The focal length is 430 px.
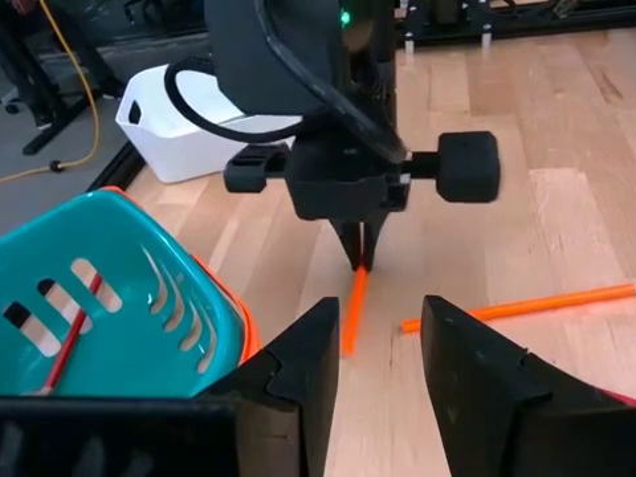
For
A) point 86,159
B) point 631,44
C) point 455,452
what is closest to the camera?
point 455,452

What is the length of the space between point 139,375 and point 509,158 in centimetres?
37.3

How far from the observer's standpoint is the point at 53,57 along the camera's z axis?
3052mm

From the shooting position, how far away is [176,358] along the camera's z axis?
0.318 m

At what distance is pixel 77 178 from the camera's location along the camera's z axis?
225.1cm

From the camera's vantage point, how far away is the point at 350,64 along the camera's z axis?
7.33 inches

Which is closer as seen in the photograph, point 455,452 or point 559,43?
point 455,452

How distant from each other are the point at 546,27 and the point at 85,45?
2.407 metres

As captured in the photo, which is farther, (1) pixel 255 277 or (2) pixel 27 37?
(2) pixel 27 37

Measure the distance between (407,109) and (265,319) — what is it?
0.314m

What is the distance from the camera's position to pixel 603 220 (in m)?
0.330

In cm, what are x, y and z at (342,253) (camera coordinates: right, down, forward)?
(2.1, 1.3, 36.1)

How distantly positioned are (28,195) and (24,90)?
2.547 ft

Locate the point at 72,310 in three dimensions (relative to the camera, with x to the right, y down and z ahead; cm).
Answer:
(-20.1, 5.9, 36.0)

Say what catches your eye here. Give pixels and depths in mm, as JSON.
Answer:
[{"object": "red pencil", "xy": [69, 337], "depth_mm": 342}]

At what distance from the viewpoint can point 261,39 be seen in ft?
0.591

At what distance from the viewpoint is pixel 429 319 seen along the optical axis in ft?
0.310

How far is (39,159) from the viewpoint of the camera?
2.461m
